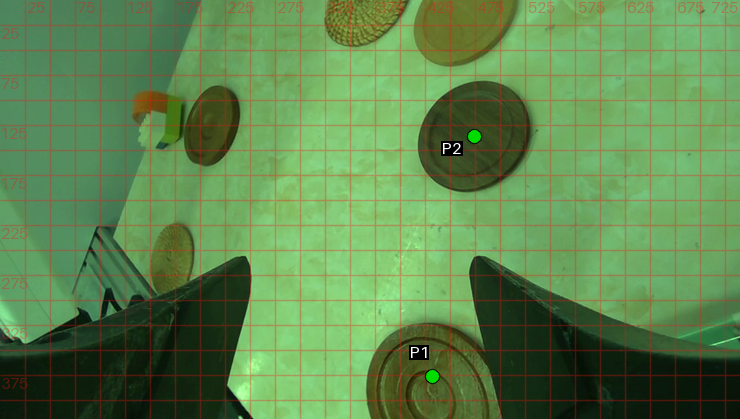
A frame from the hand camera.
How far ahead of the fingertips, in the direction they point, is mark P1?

About 0.9 cm

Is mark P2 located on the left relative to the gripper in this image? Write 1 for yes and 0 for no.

0

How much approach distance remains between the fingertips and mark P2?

About 15.6 cm

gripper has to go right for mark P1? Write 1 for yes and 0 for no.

1

